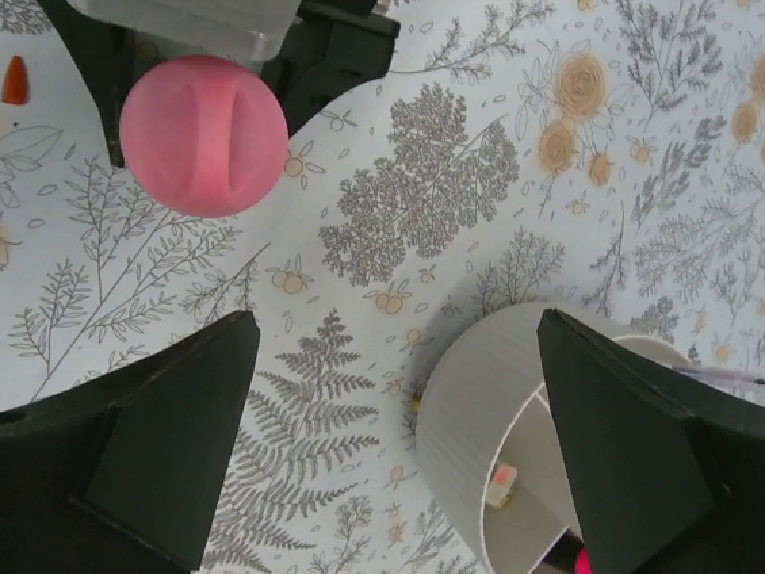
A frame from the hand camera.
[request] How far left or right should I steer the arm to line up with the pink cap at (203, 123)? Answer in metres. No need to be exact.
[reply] Left 0.04 m.
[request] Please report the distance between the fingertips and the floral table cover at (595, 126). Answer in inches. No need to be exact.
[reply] 10 in.
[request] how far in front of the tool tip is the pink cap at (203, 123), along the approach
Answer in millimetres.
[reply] 21 mm.
